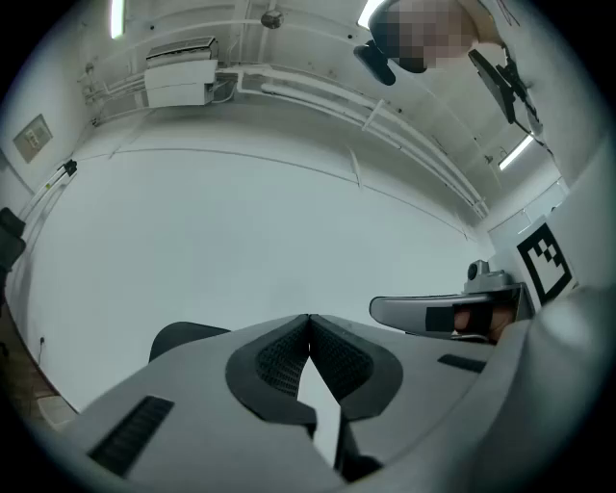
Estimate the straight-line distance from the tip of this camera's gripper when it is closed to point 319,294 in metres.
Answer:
0.664

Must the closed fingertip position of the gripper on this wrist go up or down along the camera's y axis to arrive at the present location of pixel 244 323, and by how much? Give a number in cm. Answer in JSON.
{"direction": "down", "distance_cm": 29.8}

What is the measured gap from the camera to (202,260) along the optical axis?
631 mm

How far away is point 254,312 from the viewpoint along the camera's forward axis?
604 mm

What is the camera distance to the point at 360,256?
930 millimetres

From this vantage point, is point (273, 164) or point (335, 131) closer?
point (273, 164)

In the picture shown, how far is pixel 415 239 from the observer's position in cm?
122.8

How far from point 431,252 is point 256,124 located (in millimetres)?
2369

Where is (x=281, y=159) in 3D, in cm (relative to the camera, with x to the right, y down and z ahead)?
(-22.8, -73.8, 114.7)

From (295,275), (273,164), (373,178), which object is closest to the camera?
(295,275)

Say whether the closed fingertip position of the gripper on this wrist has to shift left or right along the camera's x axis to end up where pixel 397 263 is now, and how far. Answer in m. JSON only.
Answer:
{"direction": "right", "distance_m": 0.690}

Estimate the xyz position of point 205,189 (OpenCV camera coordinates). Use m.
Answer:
(-0.678, -0.365, 0.813)

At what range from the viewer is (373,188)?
1366 mm

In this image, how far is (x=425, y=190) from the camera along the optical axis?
1900 mm

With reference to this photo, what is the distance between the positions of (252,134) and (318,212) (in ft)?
3.685

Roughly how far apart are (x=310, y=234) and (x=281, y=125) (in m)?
1.498

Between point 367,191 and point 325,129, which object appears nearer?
point 367,191

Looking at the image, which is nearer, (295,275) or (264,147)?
(295,275)

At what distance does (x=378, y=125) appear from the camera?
4.158 feet

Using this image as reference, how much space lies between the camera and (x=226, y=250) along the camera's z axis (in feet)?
2.269

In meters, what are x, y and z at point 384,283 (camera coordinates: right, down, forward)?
(0.516, 0.266, 0.892)

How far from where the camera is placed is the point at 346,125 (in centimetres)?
200.0

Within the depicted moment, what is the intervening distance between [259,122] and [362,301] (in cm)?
205.3

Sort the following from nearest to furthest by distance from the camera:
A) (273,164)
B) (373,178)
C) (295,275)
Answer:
1. (295,275)
2. (273,164)
3. (373,178)

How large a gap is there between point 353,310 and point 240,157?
4.552ft

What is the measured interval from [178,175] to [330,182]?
121.0 centimetres

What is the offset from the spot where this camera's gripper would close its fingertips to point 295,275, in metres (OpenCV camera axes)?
(-0.075, 0.113, 0.635)
